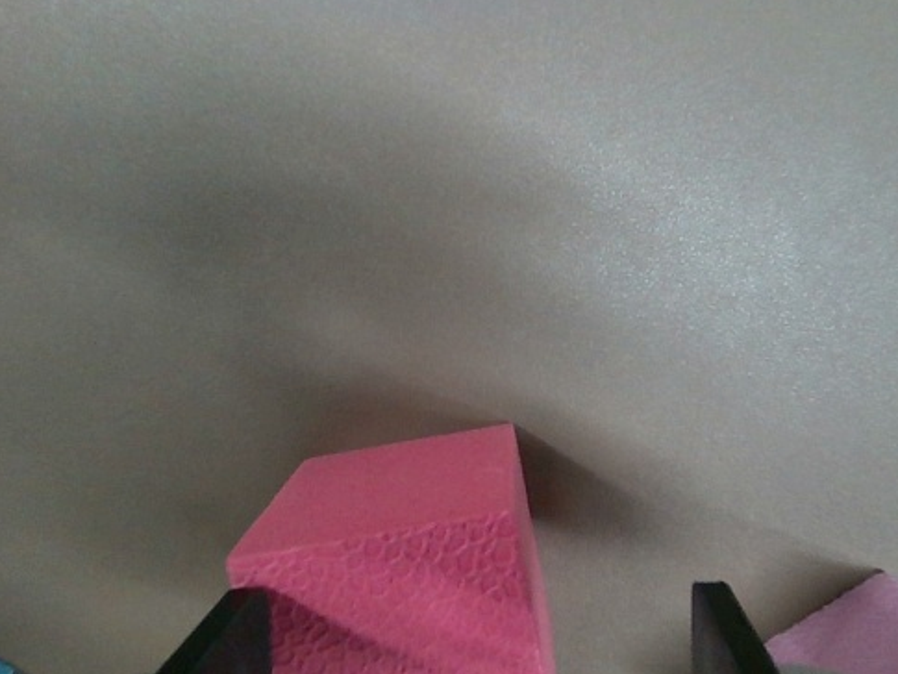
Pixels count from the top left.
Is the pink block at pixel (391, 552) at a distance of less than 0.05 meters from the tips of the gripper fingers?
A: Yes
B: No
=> A: Yes
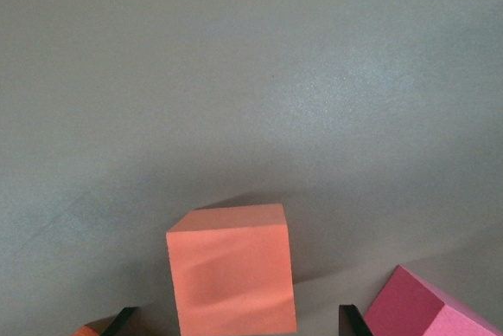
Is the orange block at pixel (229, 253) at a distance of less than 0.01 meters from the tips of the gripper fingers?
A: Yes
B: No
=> B: No
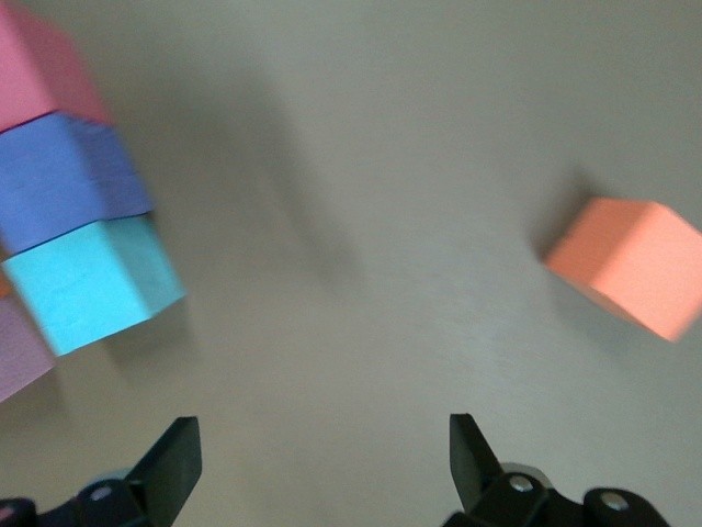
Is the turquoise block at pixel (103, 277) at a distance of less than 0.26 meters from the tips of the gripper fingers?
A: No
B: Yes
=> B: Yes
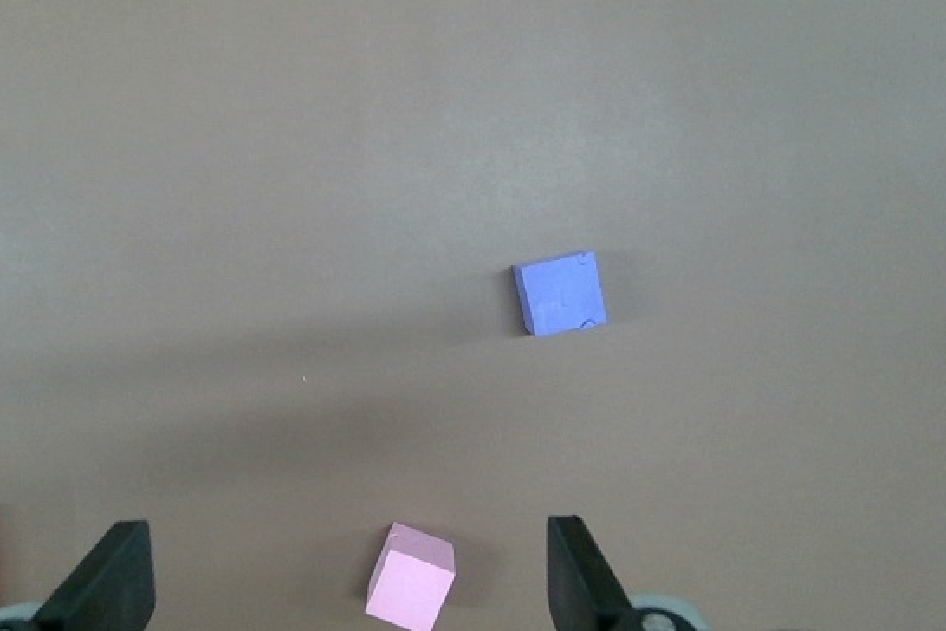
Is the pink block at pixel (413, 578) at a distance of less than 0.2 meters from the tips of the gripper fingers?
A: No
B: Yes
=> A: No
